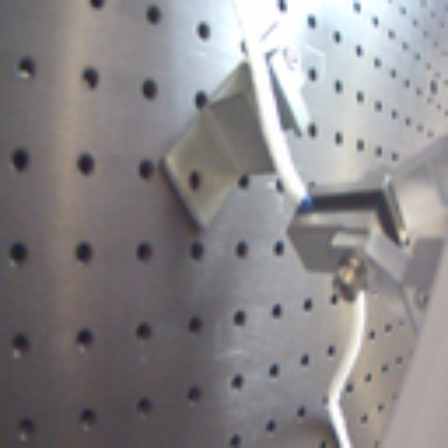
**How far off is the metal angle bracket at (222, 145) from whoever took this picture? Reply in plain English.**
The camera is separated from the metal angle bracket at (222, 145) by 161 mm.

